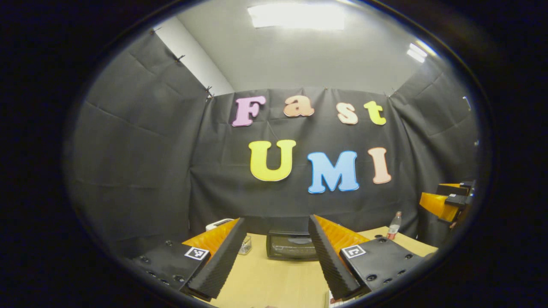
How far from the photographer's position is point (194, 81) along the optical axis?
1.052m

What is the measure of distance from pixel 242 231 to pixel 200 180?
1.027 metres

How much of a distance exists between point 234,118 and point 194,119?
1.294ft

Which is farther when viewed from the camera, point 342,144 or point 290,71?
point 290,71

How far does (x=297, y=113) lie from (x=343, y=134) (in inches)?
17.55

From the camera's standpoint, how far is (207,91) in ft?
4.217

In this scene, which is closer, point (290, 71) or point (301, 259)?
point (301, 259)

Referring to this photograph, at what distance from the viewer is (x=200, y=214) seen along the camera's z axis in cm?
91.7

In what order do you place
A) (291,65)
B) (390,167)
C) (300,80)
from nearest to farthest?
(390,167) < (291,65) < (300,80)

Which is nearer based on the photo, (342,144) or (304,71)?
(342,144)

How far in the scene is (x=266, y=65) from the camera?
6.924ft

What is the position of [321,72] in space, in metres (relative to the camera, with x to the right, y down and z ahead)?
(0.918, -1.847, 2.057)

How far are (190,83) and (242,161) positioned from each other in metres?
1.062

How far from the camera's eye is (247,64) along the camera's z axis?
2.083 m

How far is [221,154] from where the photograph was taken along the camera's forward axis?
42.44 inches

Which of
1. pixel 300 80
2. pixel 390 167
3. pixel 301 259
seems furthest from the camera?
pixel 300 80

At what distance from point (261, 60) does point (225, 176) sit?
247.2 cm

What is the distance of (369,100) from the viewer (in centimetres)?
106.4

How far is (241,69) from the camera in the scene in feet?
7.270

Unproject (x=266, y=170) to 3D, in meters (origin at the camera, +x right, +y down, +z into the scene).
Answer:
(-0.052, 0.115, 0.973)

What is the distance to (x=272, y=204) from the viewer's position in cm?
90.3

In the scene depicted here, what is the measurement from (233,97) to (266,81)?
1.662 metres

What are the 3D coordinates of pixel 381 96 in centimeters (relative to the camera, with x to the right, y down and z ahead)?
(123.5, -78.4, 106.6)
